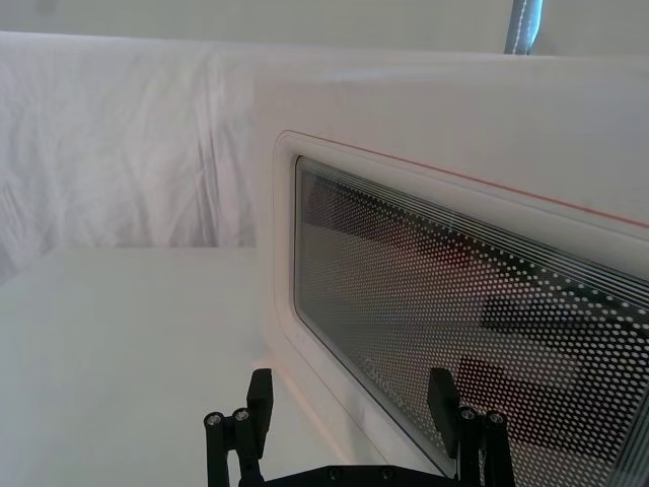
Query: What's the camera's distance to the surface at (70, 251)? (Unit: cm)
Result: About 58.6 cm.
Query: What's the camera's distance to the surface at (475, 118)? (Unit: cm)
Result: About 14.0 cm.
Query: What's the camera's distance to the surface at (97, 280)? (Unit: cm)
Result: About 51.0 cm.
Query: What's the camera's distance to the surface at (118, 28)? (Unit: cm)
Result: About 79.9 cm.
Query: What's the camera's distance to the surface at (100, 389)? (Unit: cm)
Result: About 33.8 cm.
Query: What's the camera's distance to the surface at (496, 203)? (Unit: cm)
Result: About 14.0 cm.
